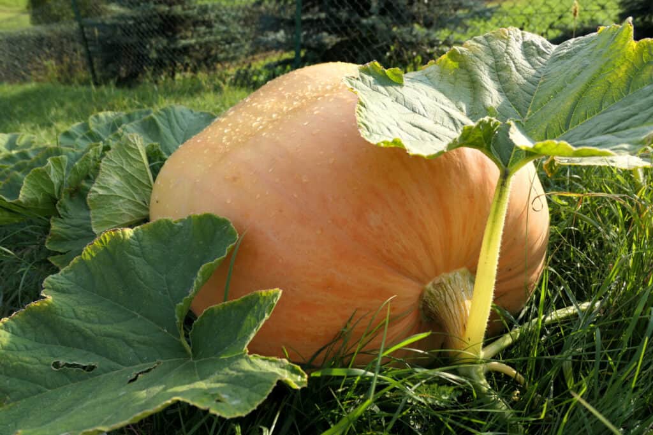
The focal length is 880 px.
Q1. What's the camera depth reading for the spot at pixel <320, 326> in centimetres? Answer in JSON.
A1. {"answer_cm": 108.8}

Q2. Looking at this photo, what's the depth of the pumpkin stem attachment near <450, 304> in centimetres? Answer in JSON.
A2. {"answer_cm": 109.7}

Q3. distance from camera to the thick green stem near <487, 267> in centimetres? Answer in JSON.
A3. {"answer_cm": 103.5}

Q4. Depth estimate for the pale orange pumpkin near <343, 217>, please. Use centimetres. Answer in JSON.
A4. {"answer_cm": 106.7}

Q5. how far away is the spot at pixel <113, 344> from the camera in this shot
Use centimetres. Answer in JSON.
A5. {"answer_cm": 103.7}

